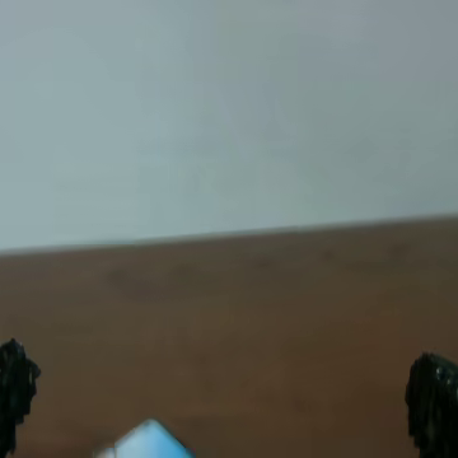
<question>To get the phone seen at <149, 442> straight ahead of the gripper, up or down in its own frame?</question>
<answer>Go down.</answer>
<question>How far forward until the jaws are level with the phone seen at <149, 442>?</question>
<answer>Looks like 12.7 centimetres.</answer>
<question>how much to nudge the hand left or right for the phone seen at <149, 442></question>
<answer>Close to 5.0 centimetres to the left.</answer>
